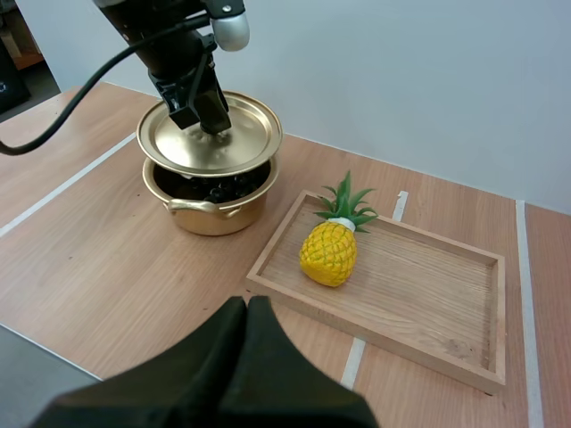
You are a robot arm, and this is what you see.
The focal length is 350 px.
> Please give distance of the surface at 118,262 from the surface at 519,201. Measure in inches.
About 22.0 inches.
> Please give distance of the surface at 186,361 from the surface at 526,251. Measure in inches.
About 19.6 inches.
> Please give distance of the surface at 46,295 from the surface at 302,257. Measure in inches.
About 11.0 inches.
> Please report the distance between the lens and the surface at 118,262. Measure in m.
I'd estimate 0.404 metres.
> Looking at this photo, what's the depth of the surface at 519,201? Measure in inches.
I'd say 20.0 inches.
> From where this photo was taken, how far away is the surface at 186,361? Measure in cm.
Its depth is about 6.8 centimetres.
